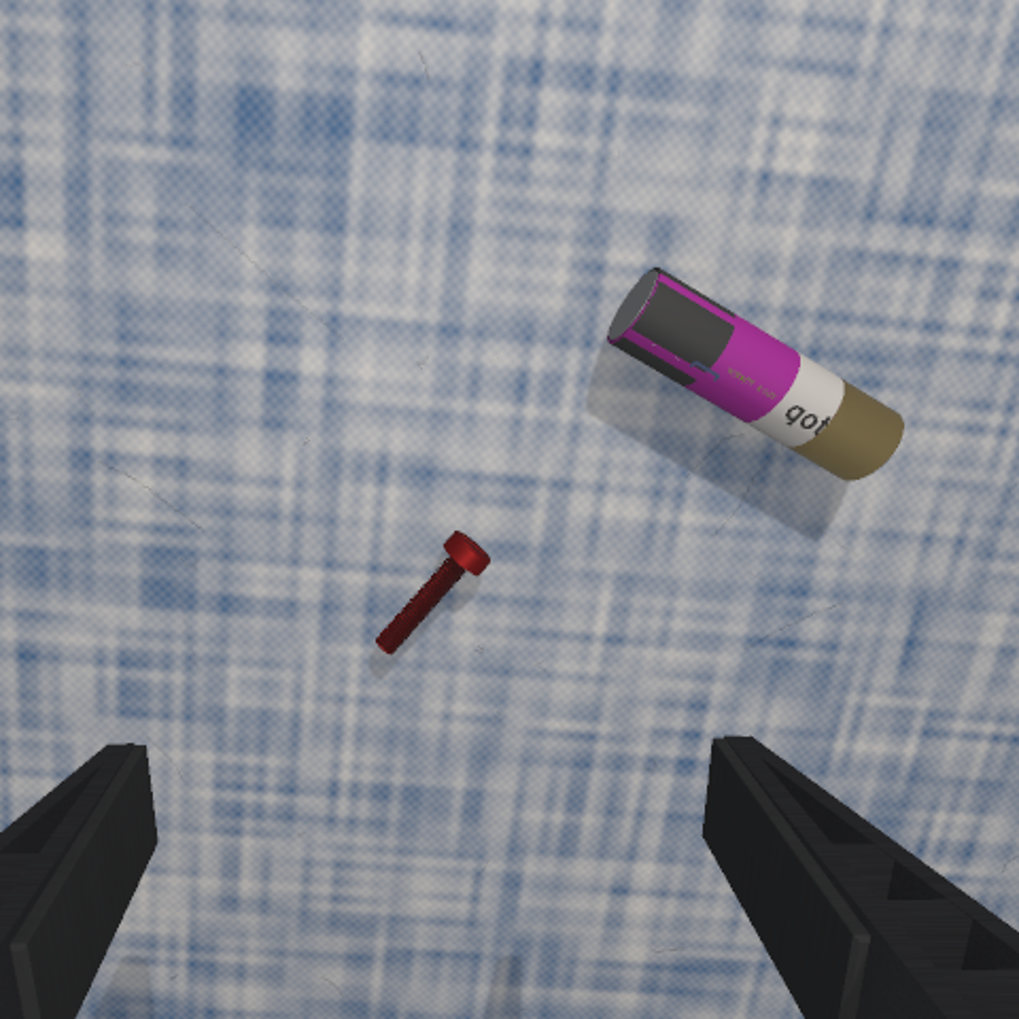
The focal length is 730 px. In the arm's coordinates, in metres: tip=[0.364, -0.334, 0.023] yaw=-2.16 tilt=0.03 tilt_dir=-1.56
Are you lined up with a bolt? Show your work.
Bolt: pixel (434, 589)
Going straight down, the gripper lands at: (414, 618)
Offset right in the picture ≈ 0.006 m
Offset up in the picture ≈ 0.007 m
Picture right, in the arm's axes = (cos(yaw), sin(yaw)) = (cos(-2.16), sin(-2.16)) = (-0.556, -0.831)
Picture up, in the arm's axes = (-sin(yaw), cos(yaw)) = (0.831, -0.556)
Move = offset right · picture right + offset up · picture up = 0.006 · (-0.556, -0.831) + 0.007 · (0.831, -0.556) = (0.002, -0.009) m
Goal = tip + move = (0.364, -0.334) + (0.002, -0.009) = (0.366, -0.343) m
Length of the move = √(0.002² + (-0.009)²) = 0.009 m
Lined up (within 0.02 m)? 0.009 < 0.02, so yes
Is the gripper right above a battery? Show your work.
Battery: pixel (754, 376)
Going straight down, the gripper lands at: (414, 618)
Offset right in the picture ≈ 0.073 m
Offset up in the picture ≈ 0.057 m
Picture right, in the arm's axes = (cos(yaw), sin(yaw)) = (cos(-2.16), sin(-2.16)) = (-0.556, -0.831)
Picture up, in the arm's axes = (-sin(yaw), cos(yaw)) = (0.831, -0.556)
Move = offset right · picture right + offset up · picture up = 0.073 · (-0.556, -0.831) + 0.057 · (0.831, -0.556) = (0.007, -0.092) m
Goal = tip + move = (0.364, -0.334) + (0.007, -0.092) = (0.371, -0.426) m
Length of the move = √(0.007² + (-0.092)²) = 0.092 m
Lined up (within 0.02 m)? 0.092 ≥ 0.02, so no
